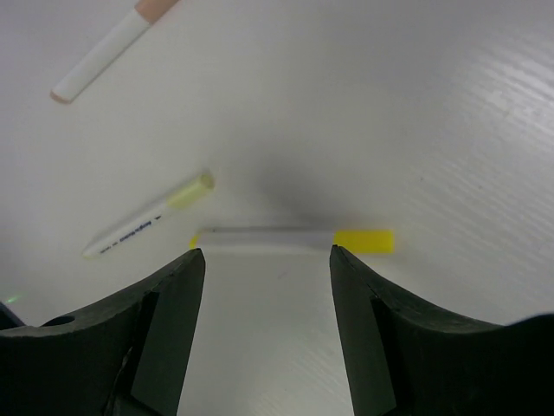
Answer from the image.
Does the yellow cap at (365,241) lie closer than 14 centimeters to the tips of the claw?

yep

